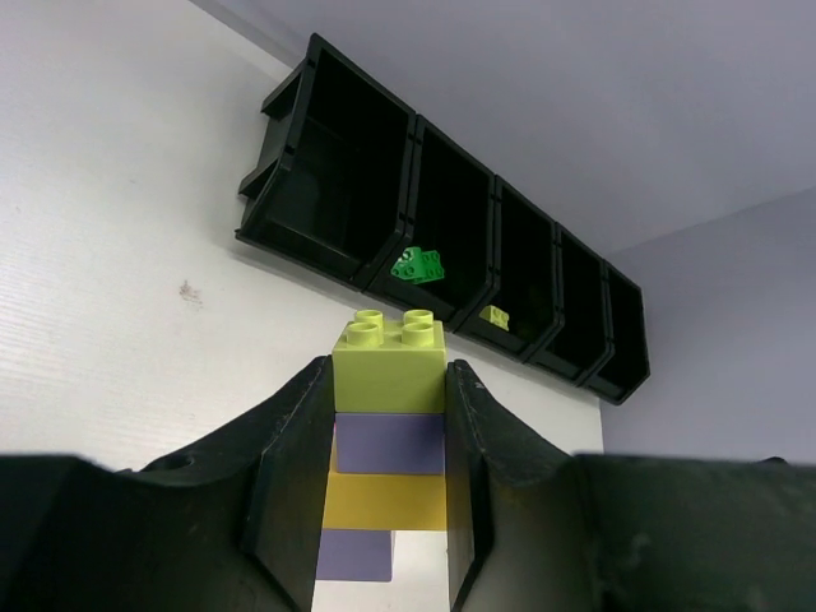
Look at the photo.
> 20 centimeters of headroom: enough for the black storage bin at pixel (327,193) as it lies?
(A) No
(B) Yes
B
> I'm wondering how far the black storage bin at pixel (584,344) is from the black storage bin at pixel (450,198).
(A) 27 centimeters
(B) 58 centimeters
A
